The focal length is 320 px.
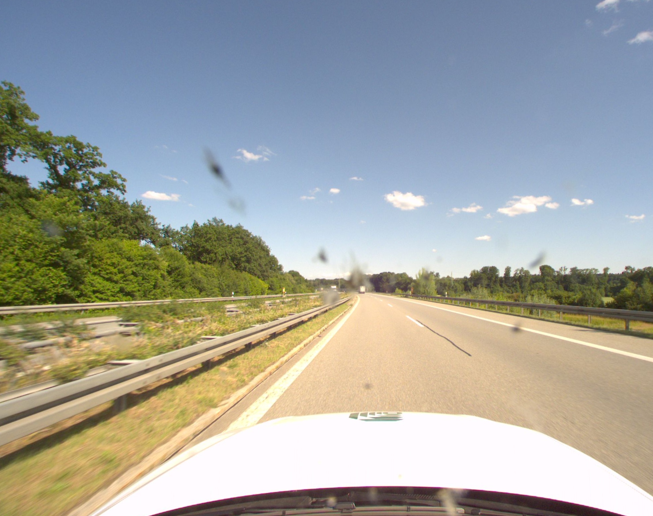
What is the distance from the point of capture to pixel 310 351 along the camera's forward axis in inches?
324

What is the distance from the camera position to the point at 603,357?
5.99 meters

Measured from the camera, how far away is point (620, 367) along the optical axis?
521 centimetres

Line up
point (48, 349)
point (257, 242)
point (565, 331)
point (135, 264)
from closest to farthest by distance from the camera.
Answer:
point (48, 349) < point (565, 331) < point (135, 264) < point (257, 242)

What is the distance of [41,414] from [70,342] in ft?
6.74

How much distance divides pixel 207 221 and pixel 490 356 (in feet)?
215

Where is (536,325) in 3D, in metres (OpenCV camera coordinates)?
(8.45, 2.65, 11.82)

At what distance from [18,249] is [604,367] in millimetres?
25525

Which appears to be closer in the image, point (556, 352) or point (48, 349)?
point (48, 349)

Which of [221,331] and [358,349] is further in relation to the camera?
[358,349]

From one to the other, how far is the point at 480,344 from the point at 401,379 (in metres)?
4.15

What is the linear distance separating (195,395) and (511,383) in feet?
15.0

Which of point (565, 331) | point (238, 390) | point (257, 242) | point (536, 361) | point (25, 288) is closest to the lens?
point (238, 390)

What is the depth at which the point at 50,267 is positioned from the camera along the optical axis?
20.4 meters

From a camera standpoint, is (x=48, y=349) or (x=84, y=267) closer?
(x=48, y=349)

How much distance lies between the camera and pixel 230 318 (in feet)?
27.7

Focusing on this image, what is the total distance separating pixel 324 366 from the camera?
654 centimetres

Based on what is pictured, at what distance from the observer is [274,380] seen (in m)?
5.62

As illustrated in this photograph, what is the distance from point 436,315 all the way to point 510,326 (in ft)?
21.4

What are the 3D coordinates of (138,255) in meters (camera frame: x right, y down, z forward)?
(-14.35, -0.02, 27.68)

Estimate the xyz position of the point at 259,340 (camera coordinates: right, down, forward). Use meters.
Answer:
(-1.73, 2.20, 8.82)

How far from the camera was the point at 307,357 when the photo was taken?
25.0ft

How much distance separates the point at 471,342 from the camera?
8.52m
